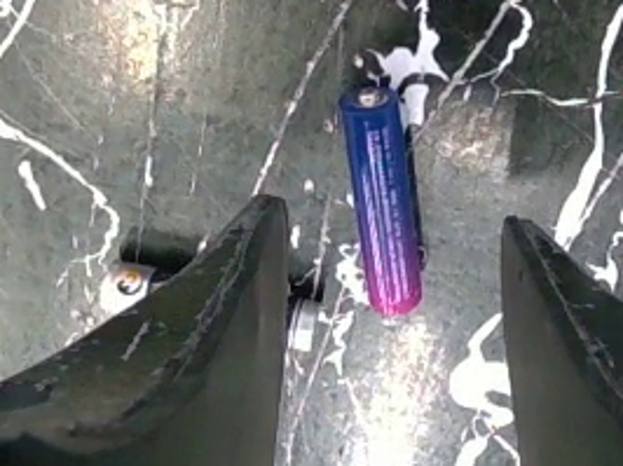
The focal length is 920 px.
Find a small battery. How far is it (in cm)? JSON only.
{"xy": [368, 108], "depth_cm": 15.0}
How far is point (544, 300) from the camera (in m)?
0.106
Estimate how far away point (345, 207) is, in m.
0.170
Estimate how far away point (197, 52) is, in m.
0.158
